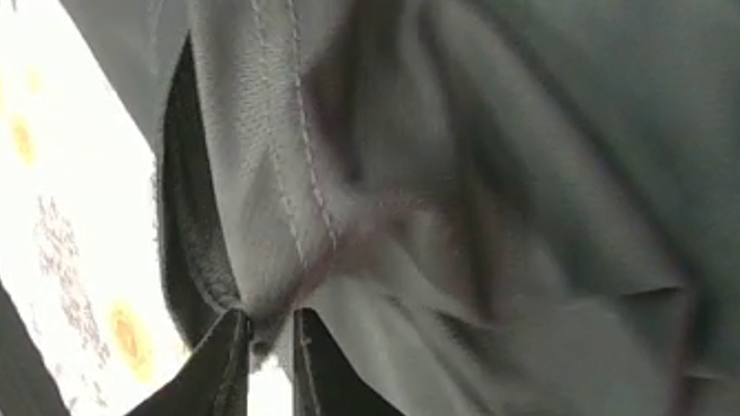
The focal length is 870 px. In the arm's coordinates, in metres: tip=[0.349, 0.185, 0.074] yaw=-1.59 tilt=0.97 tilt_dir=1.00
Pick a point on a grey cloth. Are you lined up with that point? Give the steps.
Grey cloth: at (557, 1)
Spot straight below the gripper: (268, 327)
Offset right in the picture: about 0.009 m
Offset up in the picture: about 0.050 m
Picture right, in the arm's axes = (cos(yaw), sin(yaw)) = (cos(-1.59), sin(-1.59)) = (-0.019, -1.000)
Picture up, in the arm's axes = (-sin(yaw), cos(yaw)) = (1.000, -0.019)
Move = offset right * picture right + offset up * picture up = 0.009 * (-0.019, -1.000) + 0.050 * (1.000, -0.019) = (0.050, -0.010) m
Target = tip + move = (0.349, 0.185) + (0.050, -0.010) = (0.399, 0.175) m
Distance to move = sqrt(0.050^2 + (-0.010)^2) = 0.051 m
Lined up (within 0.02 m)? 0.051 >= 0.02, so no
